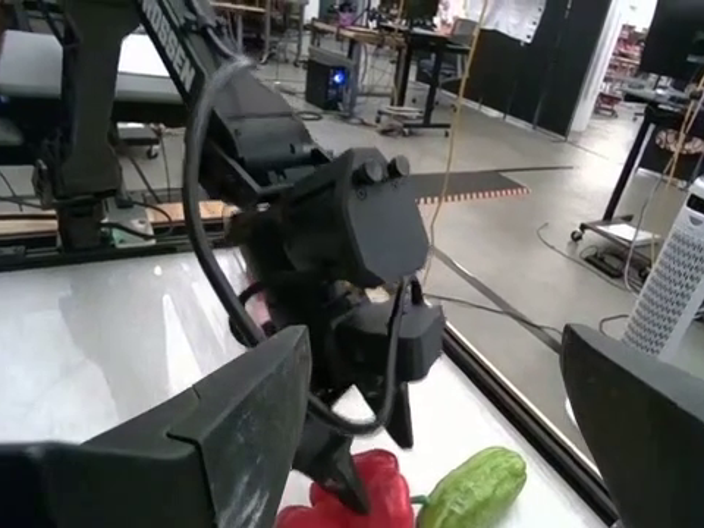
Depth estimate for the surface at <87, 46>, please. 46.9 cm
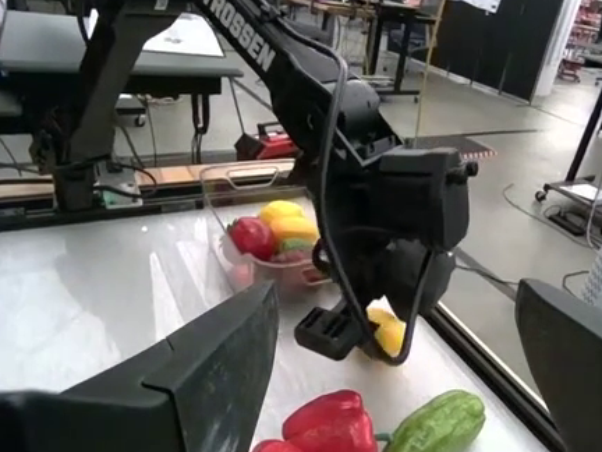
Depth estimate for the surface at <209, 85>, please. 123.6 cm
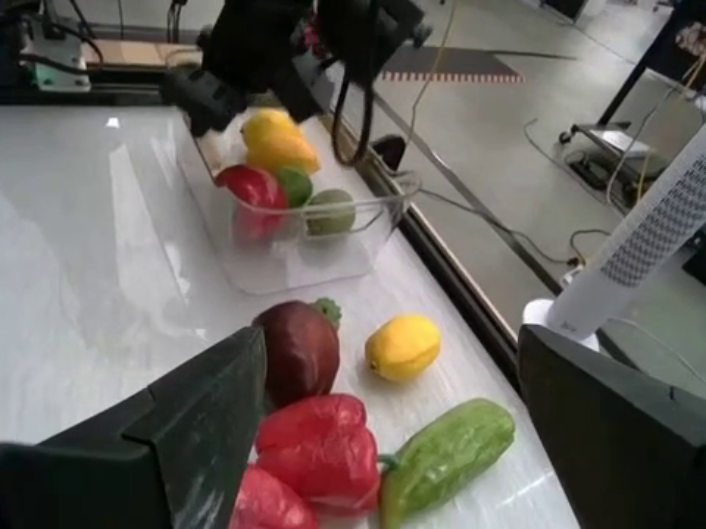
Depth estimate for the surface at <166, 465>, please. 6.0 cm
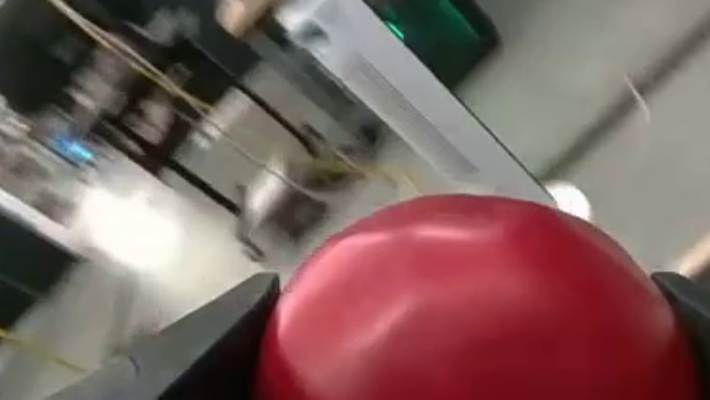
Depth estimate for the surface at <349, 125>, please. 297.4 cm
